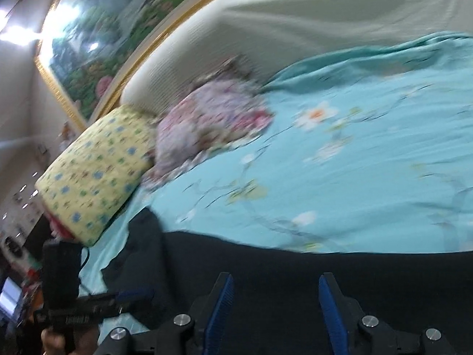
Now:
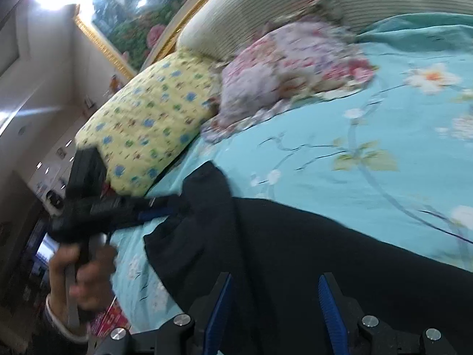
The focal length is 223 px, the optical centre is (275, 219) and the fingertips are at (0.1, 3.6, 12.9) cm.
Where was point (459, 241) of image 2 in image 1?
[294, 236]
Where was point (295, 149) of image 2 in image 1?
[206, 192]
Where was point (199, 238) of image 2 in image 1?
[141, 263]
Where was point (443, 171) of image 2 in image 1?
[298, 191]
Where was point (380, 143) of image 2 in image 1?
[260, 179]
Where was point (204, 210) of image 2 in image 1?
[142, 245]
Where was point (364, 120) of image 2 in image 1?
[254, 163]
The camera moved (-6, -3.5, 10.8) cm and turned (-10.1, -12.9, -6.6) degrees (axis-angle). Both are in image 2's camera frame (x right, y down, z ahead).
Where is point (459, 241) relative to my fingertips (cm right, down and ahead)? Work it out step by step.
Same point in image 1: (294, 236)
Lens distortion: too large to triangulate
Depth: about 12.4 cm
Right of the camera: about 13.8 cm
Down from the camera: about 1.6 cm
Offset = (right, down, depth) - fingertips = (13.8, 1.6, 12.4) - (0.1, 3.6, 12.9) = (13.7, -2.0, -0.5) cm
Is that point where the fingertips would close? no
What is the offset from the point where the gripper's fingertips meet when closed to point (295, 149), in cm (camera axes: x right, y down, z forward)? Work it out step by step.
Same point in image 1: (206, 192)
Lens distortion: too large to triangulate
Depth: about 32.9 cm
Right of the camera: about 3.1 cm
Down from the camera: about -10.7 cm
Offset = (right, down, depth) - fingertips = (3.1, -10.7, 32.9) - (0.1, 3.6, 12.9) = (3.0, -14.3, 20.0) cm
Is that point where the fingertips would close? no
